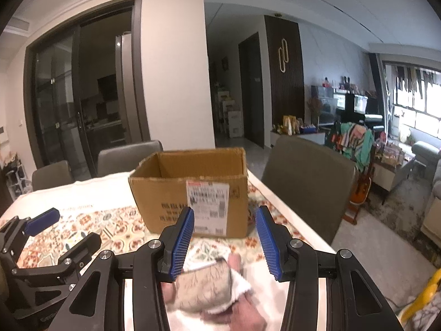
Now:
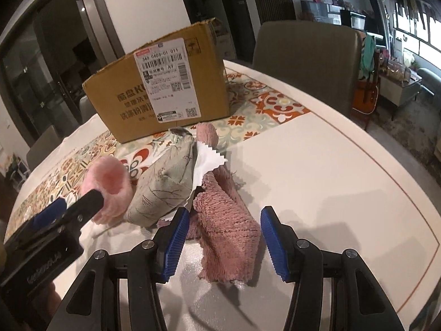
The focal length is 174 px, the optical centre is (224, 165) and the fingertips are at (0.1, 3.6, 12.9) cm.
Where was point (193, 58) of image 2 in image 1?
[232, 200]
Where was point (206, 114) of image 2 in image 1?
[229, 234]
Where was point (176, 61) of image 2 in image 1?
[219, 199]
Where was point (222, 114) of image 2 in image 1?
[241, 235]
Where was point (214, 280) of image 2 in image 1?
out of view
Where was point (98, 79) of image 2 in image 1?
[147, 184]
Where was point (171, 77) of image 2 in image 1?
[211, 207]
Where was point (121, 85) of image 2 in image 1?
[168, 198]
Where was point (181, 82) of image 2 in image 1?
[218, 212]
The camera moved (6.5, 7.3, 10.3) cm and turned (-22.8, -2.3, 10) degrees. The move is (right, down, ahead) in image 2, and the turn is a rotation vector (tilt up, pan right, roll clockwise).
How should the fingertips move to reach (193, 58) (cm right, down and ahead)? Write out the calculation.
Match in image 1: (232, 200)
Lens distortion: too large to triangulate
Depth by eye ≈ 18.8 cm
Right of the camera ≈ -3.9 cm
Down from the camera ≈ -13.5 cm
Offset = (right, down, depth) - fingertips = (-3.9, -13.5, 18.8) - (0.1, 3.6, 12.9) = (-4.0, -17.1, 5.9) cm
Would closing now pinch that exact spot? no
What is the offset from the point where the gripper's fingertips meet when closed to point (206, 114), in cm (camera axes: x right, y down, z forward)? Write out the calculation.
Match in image 1: (229, 234)
Lens distortion: too large to triangulate
Depth by eye ≈ 25.6 cm
Right of the camera ≈ -2.8 cm
Down from the camera ≈ -7.8 cm
Offset = (right, down, depth) - fingertips = (-2.8, -7.8, 25.6) - (0.1, 3.6, 12.9) = (-2.9, -11.4, 12.7) cm
Would closing now pinch that exact spot? no
